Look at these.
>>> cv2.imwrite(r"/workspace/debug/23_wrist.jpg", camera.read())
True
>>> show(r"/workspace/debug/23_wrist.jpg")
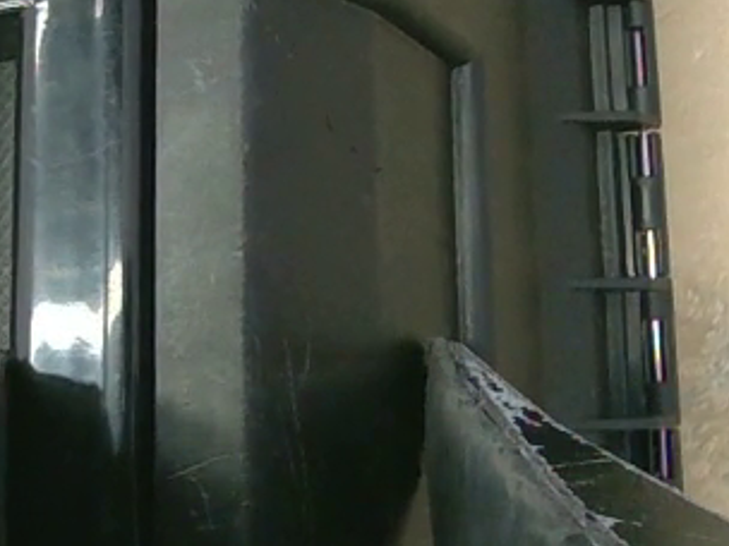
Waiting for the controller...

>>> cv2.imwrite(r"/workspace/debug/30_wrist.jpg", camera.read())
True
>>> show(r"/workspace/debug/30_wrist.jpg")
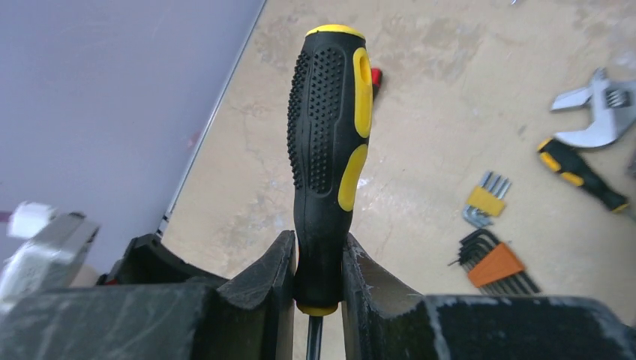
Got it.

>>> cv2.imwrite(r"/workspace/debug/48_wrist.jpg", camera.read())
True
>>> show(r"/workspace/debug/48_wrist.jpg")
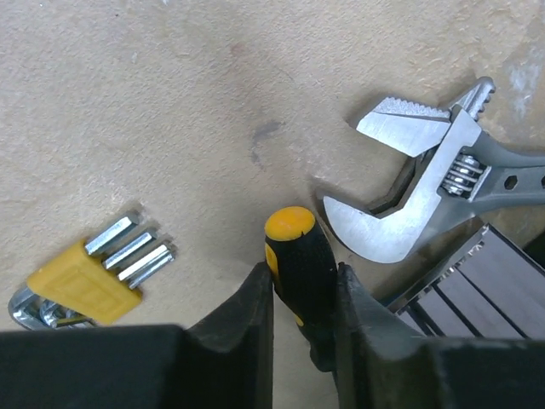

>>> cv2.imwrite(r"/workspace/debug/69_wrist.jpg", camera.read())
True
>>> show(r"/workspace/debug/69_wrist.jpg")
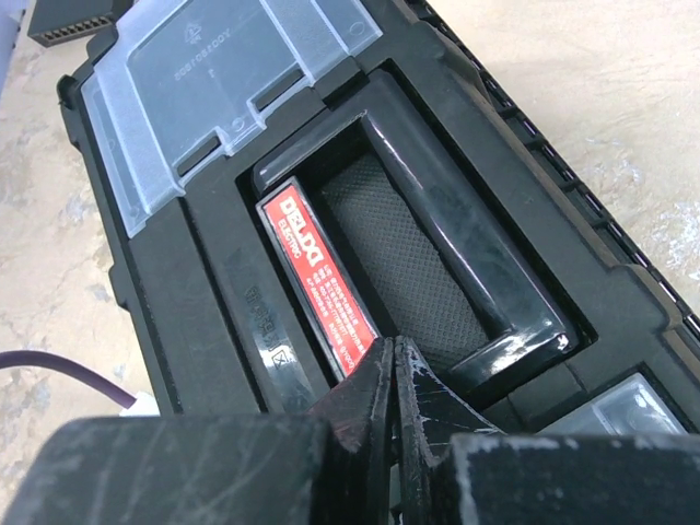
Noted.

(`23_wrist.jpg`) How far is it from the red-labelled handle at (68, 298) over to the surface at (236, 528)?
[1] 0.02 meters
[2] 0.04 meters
2
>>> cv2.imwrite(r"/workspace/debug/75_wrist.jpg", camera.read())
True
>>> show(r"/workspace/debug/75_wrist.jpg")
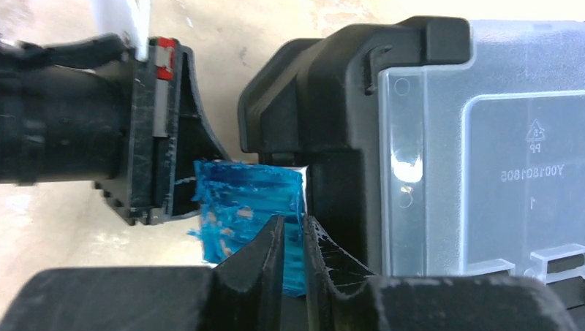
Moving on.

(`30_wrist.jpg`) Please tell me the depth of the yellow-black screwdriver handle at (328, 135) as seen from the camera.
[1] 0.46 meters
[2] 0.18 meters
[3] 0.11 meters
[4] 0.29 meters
3
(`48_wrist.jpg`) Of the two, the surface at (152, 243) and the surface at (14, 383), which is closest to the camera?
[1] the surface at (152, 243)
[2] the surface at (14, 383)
2
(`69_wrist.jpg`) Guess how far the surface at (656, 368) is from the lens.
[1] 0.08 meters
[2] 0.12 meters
2
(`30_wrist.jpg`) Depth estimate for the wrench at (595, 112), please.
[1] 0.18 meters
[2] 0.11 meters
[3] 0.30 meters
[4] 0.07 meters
3
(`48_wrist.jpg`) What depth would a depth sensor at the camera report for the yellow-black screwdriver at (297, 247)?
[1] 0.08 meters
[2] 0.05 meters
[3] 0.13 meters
3
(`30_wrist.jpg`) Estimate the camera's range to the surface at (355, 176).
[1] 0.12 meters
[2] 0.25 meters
1
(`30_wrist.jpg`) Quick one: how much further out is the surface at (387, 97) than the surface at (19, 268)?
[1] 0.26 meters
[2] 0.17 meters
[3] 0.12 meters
1
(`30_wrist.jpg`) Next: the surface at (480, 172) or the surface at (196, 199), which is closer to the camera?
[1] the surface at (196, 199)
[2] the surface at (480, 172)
2
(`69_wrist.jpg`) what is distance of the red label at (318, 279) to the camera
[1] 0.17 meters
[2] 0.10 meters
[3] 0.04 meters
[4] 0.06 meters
1
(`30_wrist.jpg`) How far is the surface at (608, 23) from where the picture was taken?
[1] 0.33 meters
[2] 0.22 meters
1
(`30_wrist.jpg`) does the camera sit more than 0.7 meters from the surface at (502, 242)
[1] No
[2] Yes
1
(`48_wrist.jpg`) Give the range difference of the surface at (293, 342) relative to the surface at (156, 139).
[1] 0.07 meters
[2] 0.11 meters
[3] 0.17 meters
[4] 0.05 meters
4
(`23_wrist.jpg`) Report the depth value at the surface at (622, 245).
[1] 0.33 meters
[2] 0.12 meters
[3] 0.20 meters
3
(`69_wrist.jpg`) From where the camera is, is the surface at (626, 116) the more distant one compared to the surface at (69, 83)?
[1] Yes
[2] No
1
